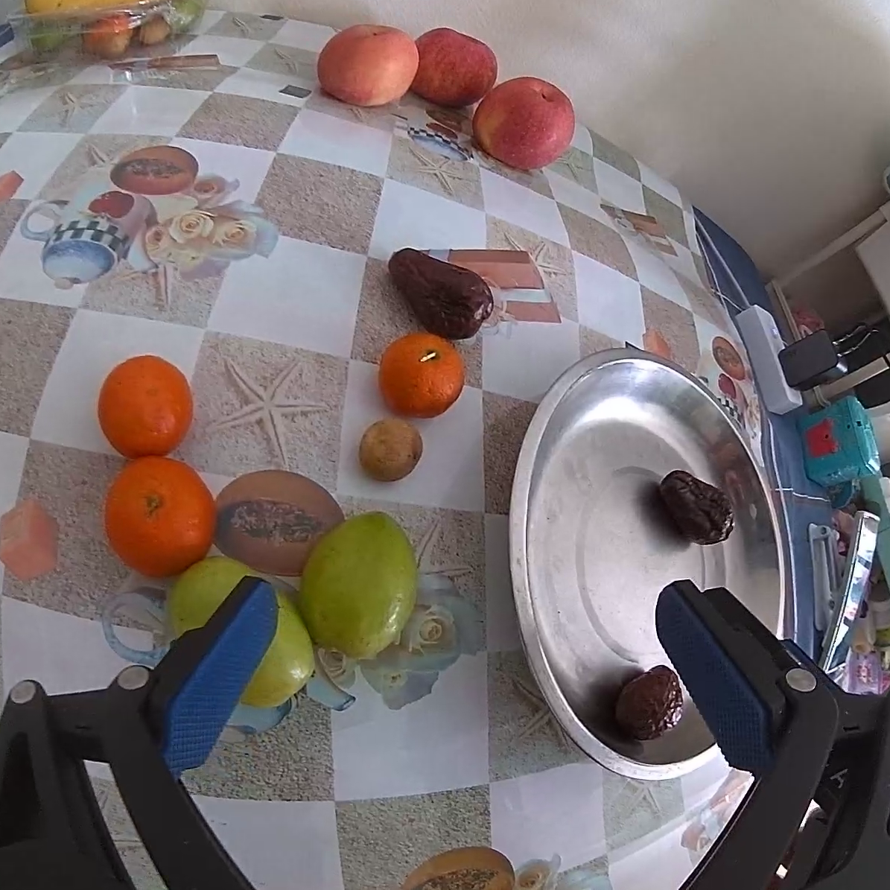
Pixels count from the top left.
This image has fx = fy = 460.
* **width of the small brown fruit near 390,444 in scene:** 24 millimetres.
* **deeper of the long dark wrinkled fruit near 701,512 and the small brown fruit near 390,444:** The long dark wrinkled fruit.
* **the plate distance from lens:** 223 millimetres.
